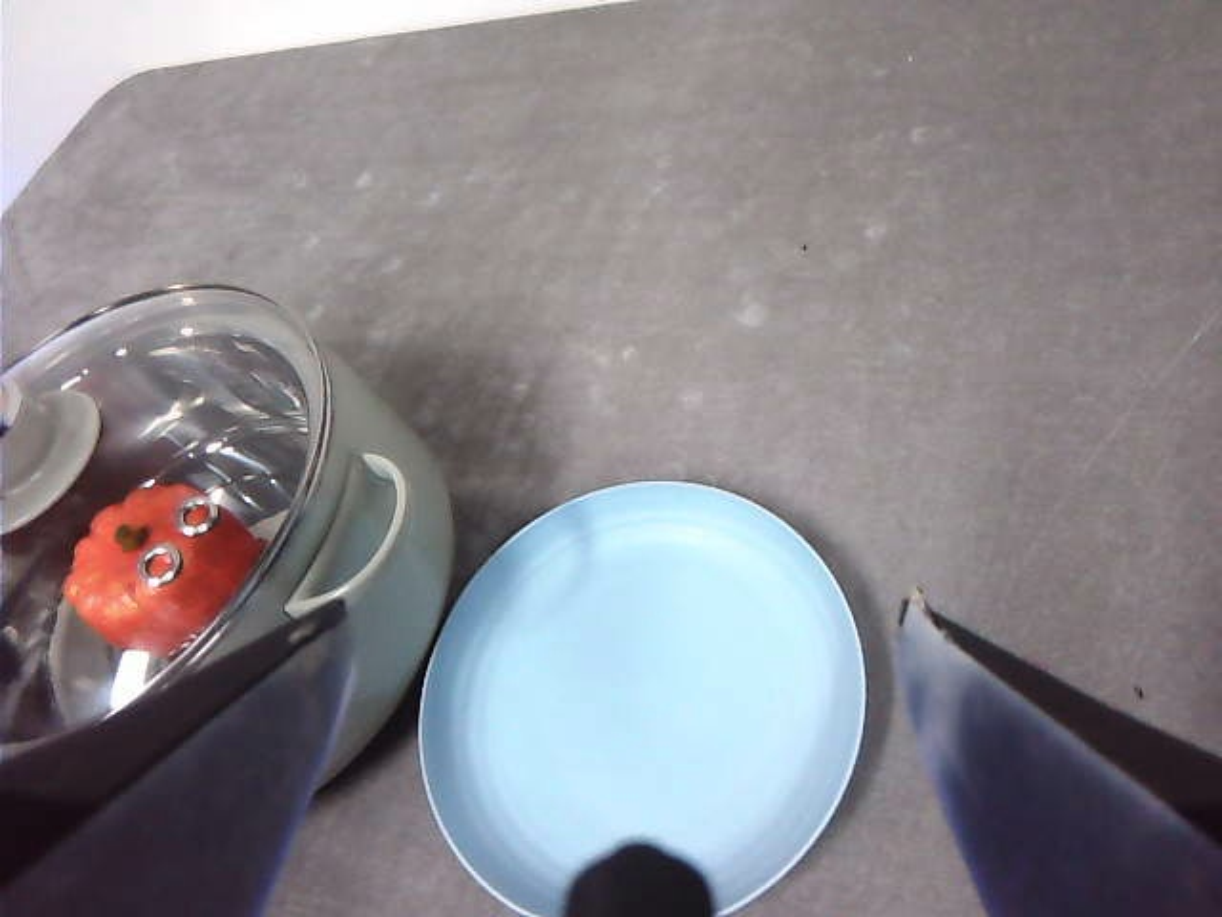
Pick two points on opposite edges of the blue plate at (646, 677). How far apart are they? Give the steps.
Physical size ≈ 19.8 cm
Opposite edges: (423, 703), (864, 693)
Size in pixels = √((864 − 423)² + (703 − 693)²) = 441 px
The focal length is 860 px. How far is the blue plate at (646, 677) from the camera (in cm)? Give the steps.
Distance from the camera = focal length × physical size ÷ size in pixels = 860 × 19.8 ÷ 441 = 38.6 cm
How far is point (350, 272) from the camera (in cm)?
63.0
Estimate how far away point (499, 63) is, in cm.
72.4
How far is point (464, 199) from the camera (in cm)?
63.7
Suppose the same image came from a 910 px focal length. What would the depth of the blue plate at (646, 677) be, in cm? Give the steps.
Distance from the camera = focal length × physical size ÷ size in pixels = 910 × 19.8 ÷ 441 = 40.9 cm
